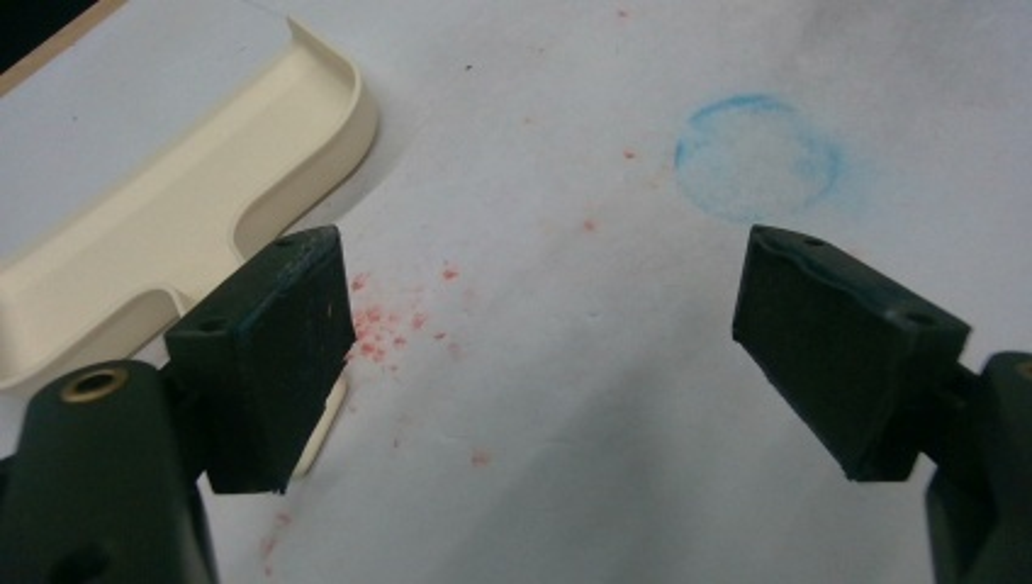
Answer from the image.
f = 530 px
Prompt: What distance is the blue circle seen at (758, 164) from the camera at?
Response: 0.156 metres

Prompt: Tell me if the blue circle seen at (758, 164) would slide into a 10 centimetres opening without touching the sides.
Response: yes

